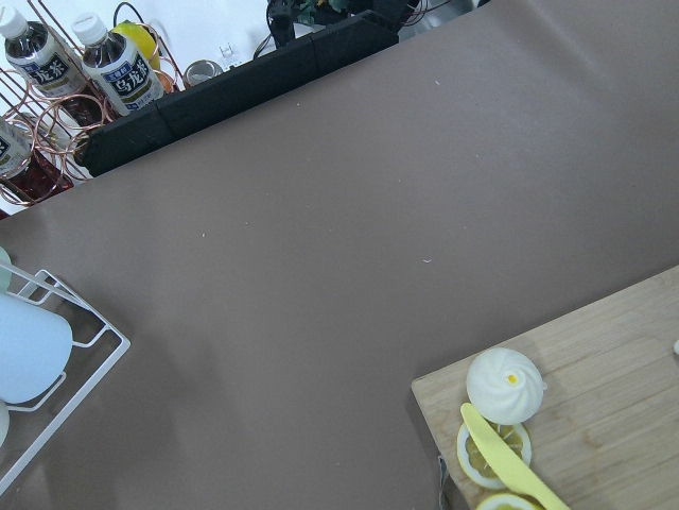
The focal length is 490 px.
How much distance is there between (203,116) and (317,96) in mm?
130

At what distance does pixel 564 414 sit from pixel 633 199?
0.224 metres

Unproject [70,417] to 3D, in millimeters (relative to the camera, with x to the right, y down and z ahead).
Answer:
(-245, 145, 449)

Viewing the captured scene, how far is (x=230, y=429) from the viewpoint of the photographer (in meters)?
0.429

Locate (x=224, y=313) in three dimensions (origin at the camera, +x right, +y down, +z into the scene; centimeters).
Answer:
(-11.0, 5.3, 47.2)

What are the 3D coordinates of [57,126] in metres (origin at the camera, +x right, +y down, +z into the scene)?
(-0.337, -0.156, 0.588)

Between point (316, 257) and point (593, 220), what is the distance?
0.874 ft

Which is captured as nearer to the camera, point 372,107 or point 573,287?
point 573,287

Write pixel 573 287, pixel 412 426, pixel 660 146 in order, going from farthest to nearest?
1. pixel 660 146
2. pixel 573 287
3. pixel 412 426

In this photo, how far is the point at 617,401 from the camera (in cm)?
39.0

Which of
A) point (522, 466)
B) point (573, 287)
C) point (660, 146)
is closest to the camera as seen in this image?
point (522, 466)

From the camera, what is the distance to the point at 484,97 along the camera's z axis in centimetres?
53.6

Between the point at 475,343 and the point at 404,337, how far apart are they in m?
0.062

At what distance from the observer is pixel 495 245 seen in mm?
469

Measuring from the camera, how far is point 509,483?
0.365 metres

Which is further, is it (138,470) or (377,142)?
(377,142)

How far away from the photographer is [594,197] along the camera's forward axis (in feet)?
1.568

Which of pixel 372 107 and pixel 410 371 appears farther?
pixel 372 107

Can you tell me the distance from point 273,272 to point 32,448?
263 millimetres

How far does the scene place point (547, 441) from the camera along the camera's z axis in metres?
0.385

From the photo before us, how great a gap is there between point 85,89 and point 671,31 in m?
0.655

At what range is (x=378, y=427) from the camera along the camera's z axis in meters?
0.416

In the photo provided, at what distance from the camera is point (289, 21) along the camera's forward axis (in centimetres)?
62.7
